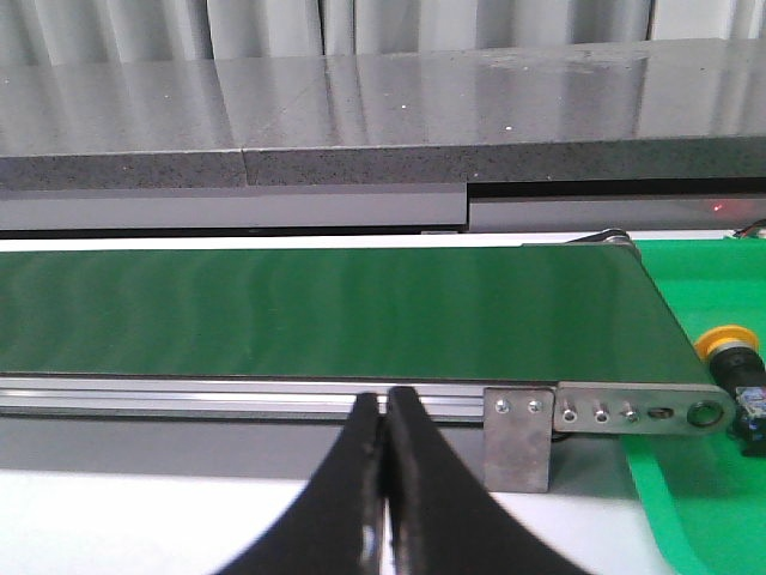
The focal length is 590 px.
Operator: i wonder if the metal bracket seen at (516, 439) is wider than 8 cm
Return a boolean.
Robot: False
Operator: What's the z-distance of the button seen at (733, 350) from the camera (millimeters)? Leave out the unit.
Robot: 355
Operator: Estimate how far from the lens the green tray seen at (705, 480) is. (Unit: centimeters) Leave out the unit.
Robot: 31.1
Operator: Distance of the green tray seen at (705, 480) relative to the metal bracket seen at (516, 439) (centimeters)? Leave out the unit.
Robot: 10.6
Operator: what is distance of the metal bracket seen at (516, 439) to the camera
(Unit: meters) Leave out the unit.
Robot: 0.298
